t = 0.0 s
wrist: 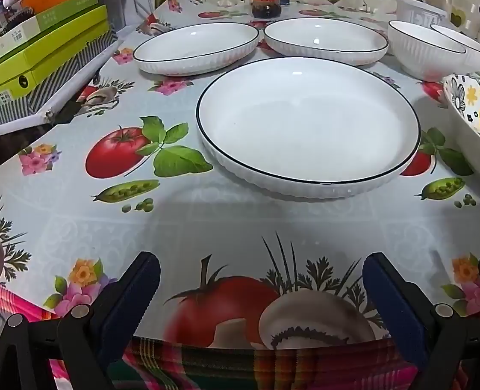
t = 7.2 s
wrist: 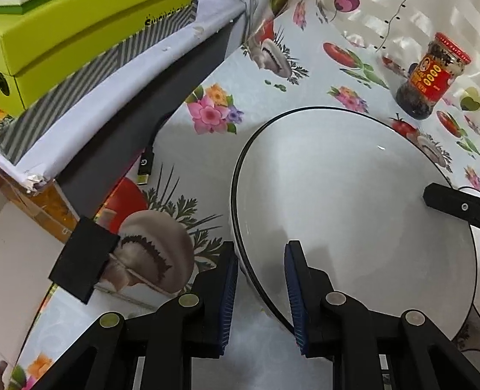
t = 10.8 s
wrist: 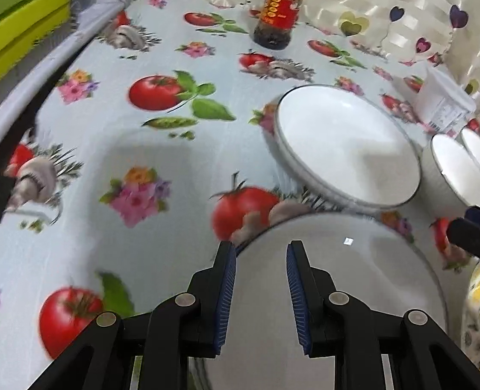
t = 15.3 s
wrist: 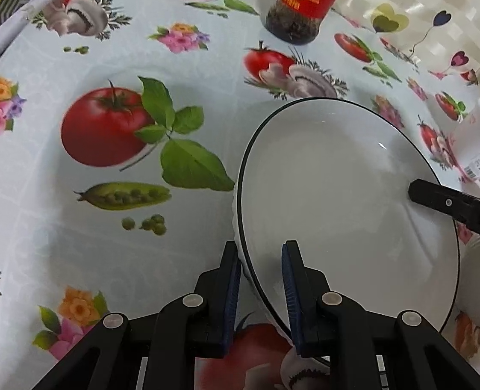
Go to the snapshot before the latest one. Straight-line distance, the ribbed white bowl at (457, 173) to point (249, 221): 29.1 centimetres.
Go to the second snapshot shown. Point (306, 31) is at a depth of 34.6 centimetres.
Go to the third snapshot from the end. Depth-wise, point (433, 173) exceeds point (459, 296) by 4.2 centimetres.
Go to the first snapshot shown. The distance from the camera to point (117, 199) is 18.3 centimetres.
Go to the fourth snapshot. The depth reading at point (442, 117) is 34.5 centimetres.
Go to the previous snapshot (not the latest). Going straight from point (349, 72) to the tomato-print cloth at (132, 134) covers 38.2 centimetres.
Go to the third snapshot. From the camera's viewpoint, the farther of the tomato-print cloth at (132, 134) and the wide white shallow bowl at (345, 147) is the wide white shallow bowl.
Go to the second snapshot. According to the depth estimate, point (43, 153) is 17.2 centimetres from the camera.
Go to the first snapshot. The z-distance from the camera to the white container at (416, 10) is 31.8 centimetres.
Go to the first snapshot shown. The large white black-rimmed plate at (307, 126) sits 20.7 centimetres from the camera.
